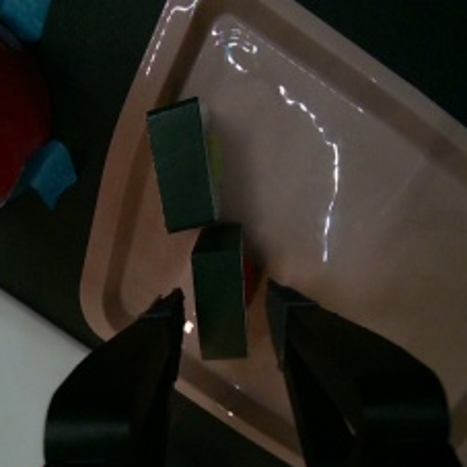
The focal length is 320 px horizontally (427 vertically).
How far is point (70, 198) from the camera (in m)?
0.164
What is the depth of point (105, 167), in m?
0.152
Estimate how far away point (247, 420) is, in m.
0.179
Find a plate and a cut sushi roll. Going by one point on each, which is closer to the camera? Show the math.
Plate: pixel (367, 247), depth ≈ 15.5 cm
Cut sushi roll: pixel (188, 165), depth ≈ 12.6 cm
Depths: 12.6 < 15.5
Closer to the camera: cut sushi roll
